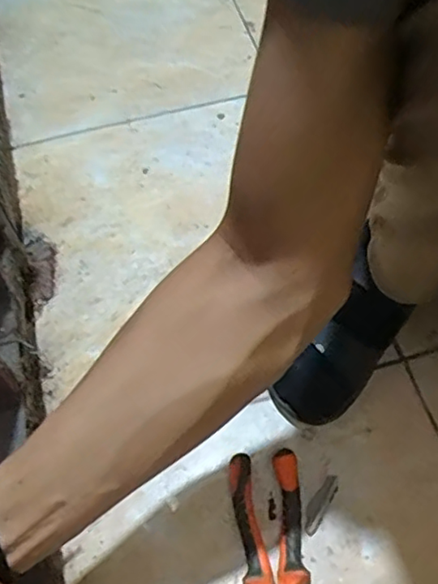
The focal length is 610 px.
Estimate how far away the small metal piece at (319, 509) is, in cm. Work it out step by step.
Opposite edges: (334, 475), (305, 533)
Real size ≈ 5.4 cm
Size in pixels = sqrt((334 - 305)^2 + (533 - 475)^2) = 65 px
Distance = focal length * real size / size in pixels = 610 * 5.4 / 65 = 50.7 cm
